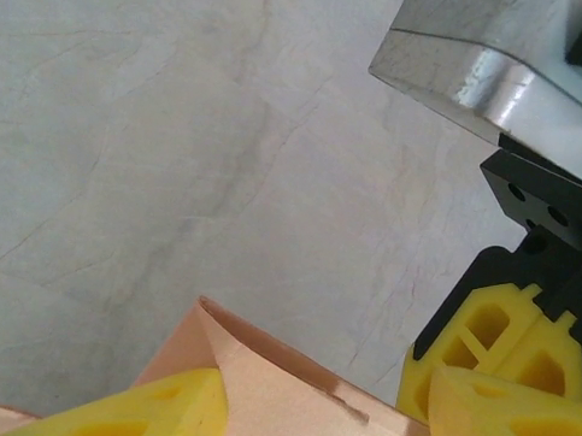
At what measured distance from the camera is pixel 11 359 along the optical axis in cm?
15.4

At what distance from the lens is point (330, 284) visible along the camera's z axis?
25.8 centimetres

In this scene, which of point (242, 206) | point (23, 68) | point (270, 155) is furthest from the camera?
point (270, 155)

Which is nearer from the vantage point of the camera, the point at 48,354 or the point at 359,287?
the point at 48,354

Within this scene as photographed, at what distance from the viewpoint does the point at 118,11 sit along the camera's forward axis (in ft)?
0.778

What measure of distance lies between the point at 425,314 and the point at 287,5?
0.779ft

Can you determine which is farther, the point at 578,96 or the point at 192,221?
the point at 192,221

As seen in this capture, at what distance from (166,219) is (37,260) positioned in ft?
0.178

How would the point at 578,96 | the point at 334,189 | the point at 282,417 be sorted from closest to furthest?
1. the point at 578,96
2. the point at 282,417
3. the point at 334,189

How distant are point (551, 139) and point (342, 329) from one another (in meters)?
0.200

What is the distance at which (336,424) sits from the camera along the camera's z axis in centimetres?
10.0

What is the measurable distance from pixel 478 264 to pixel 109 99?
0.565 feet

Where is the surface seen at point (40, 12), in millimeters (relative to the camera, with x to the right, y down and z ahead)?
(-108, -89, 208)

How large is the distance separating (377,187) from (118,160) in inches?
7.06

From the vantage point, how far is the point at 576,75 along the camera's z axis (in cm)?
6.1

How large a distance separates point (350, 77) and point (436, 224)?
131mm

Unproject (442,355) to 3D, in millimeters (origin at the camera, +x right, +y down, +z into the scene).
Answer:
(39, 35, 118)

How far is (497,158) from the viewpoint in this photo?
5.34 inches

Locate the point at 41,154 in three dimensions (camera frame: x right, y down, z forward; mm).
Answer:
(-95, -24, 185)

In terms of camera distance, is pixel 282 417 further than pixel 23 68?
No

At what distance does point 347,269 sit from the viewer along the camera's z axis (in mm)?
272

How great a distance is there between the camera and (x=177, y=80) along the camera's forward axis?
0.244m

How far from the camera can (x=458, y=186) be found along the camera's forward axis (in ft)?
1.340
